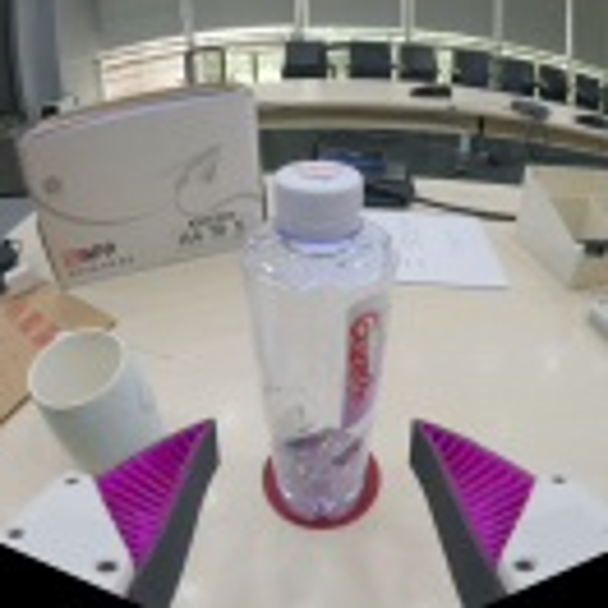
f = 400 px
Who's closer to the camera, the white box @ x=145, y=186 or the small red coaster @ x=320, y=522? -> The small red coaster.
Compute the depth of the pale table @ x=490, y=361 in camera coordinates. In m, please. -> The pale table @ x=490, y=361 sits about 0.381 metres away.
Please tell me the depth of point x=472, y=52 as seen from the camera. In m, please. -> Somewhere near 3.855 metres.
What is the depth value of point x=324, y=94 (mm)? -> Roughly 1750 millimetres.
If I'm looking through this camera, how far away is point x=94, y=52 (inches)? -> Roughly 149.2 inches.
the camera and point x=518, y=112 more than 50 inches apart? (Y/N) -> Y.
